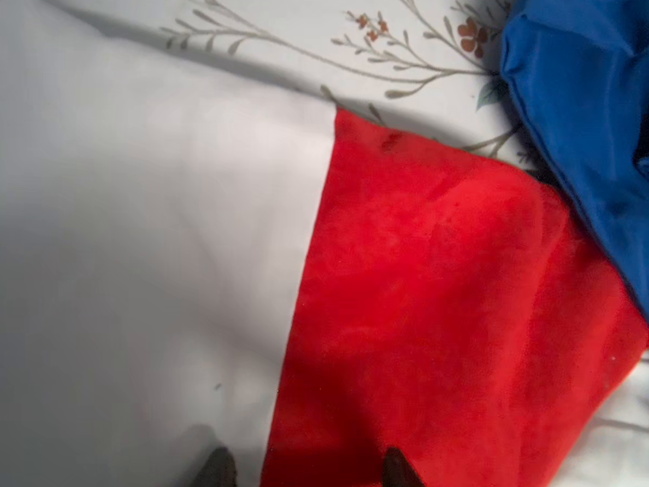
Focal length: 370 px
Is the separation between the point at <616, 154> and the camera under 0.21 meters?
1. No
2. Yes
2. Yes
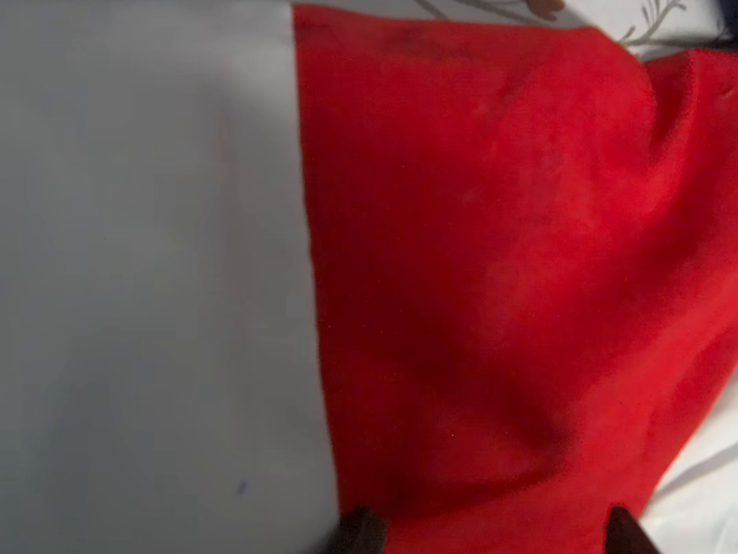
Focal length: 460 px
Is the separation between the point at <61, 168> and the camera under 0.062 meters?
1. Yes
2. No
2. No
